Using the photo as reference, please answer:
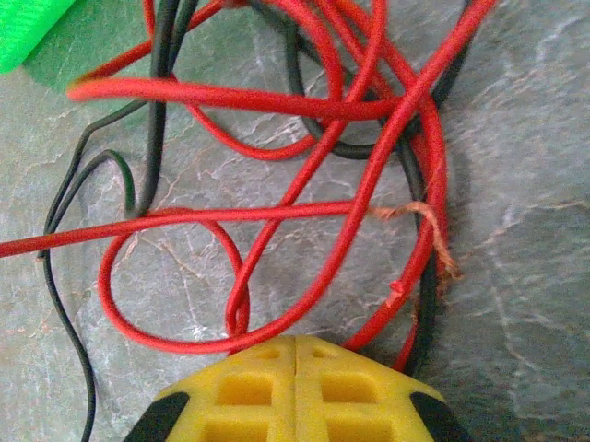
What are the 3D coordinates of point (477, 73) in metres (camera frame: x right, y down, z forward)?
(0.036, -0.029, 0.072)

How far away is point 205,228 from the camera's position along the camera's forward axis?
12.4cm

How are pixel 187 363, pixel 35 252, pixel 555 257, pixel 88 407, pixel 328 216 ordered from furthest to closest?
pixel 35 252 → pixel 88 407 → pixel 187 363 → pixel 328 216 → pixel 555 257

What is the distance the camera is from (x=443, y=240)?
0.073 metres

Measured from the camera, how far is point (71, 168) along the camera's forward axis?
18.5 centimetres

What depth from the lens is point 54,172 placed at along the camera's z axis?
0.205 meters

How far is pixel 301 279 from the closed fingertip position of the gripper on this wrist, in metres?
0.019

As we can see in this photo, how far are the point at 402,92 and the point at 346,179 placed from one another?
2.4cm

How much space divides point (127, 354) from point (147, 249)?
0.049 m

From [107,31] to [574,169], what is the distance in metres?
0.190

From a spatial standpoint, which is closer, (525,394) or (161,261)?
(525,394)

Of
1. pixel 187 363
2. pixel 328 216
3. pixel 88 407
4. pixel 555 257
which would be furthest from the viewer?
pixel 88 407

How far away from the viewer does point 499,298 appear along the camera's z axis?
0.070 meters

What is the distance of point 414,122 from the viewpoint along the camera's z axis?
0.076 m

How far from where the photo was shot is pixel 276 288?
104mm

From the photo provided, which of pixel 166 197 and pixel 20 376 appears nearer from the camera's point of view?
pixel 166 197

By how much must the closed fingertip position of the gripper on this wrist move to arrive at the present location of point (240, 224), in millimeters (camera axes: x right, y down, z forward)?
(-19, -33, 20)

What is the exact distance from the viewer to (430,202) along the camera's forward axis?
0.240ft

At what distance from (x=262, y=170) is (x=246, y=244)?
23mm

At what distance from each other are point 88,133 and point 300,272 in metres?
0.138

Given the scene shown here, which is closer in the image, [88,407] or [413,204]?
[413,204]

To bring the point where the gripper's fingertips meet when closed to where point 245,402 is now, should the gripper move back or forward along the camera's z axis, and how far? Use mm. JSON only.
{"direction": "back", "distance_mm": 21}

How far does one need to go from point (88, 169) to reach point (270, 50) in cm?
11.8

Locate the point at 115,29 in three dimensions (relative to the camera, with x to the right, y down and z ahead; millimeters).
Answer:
(-83, -86, 162)

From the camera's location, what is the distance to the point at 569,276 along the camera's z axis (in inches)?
2.49

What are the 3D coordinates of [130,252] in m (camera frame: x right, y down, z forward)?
(-0.072, 0.015, 0.154)

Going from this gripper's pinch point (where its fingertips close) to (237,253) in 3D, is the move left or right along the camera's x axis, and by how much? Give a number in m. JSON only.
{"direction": "left", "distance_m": 0.019}
